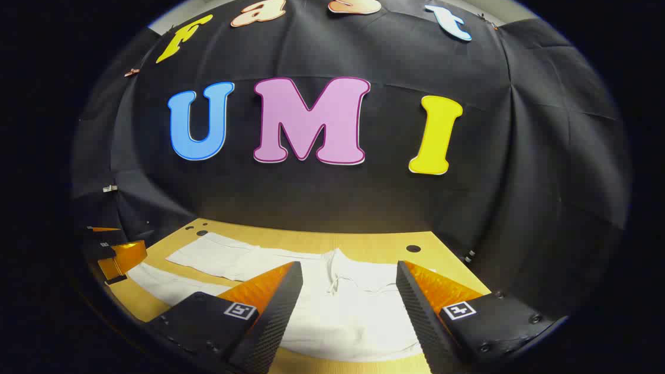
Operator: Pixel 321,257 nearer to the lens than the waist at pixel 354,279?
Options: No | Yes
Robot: No
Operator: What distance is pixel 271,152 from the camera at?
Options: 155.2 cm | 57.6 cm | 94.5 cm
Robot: 57.6 cm
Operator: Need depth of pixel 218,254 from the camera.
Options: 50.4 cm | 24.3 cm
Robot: 50.4 cm
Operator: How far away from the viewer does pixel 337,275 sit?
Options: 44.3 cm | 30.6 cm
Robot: 44.3 cm
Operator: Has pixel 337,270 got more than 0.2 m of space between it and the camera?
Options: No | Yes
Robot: Yes
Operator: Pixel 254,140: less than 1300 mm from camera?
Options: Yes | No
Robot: Yes
